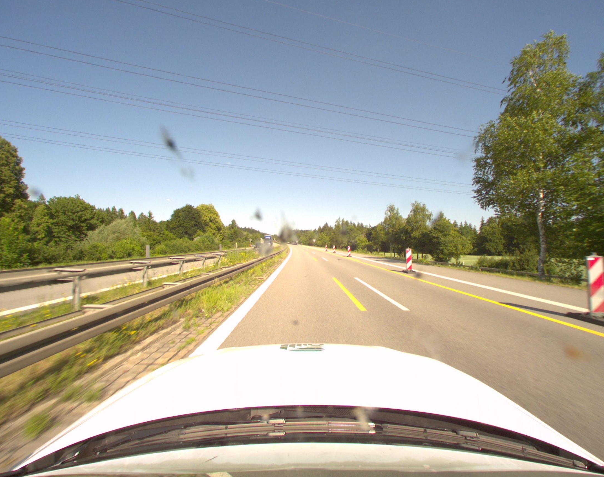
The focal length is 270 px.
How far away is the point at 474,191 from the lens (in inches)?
640

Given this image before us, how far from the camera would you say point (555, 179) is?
41.2 ft

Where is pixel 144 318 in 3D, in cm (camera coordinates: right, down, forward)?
(-257, 129, 429)

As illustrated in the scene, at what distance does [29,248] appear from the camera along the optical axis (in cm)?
1721

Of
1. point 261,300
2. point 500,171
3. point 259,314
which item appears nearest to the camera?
point 259,314

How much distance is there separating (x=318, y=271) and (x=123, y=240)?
78.5 feet

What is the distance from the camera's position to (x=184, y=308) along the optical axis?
5.46 meters

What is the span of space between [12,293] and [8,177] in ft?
261

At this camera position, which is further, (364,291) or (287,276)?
(287,276)

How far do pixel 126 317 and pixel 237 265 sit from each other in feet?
25.7

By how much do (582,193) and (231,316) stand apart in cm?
1395

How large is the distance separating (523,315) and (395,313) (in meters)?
2.49

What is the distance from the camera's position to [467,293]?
783 centimetres

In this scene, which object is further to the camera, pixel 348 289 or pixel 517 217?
pixel 517 217

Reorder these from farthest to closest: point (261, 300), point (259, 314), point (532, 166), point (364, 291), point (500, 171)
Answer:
point (500, 171), point (532, 166), point (364, 291), point (261, 300), point (259, 314)

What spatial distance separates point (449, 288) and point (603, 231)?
20.7ft

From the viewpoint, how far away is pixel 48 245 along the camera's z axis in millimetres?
20118

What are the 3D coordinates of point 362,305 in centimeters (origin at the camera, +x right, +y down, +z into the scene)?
(150, 164, 662)

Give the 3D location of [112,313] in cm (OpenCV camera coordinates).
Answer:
(-241, 94, 336)

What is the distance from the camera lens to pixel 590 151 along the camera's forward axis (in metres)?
12.5

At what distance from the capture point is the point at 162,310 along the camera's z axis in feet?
16.9

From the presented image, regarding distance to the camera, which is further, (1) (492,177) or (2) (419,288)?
(1) (492,177)

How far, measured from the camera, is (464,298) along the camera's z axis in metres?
7.17
